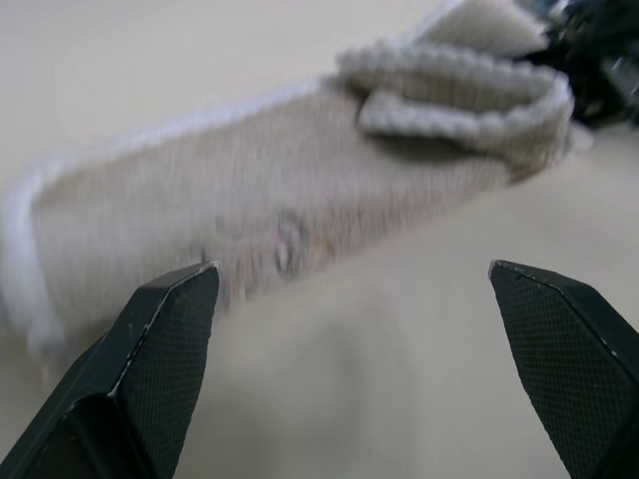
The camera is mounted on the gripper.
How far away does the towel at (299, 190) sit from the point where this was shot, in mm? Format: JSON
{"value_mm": 156}
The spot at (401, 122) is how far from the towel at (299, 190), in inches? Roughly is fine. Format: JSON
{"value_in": 3}
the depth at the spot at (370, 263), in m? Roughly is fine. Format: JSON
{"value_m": 0.15}
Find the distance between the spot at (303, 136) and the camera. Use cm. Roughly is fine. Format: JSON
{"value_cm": 18}
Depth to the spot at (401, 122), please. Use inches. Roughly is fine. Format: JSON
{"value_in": 7}
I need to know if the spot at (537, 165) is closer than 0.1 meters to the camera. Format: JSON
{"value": false}
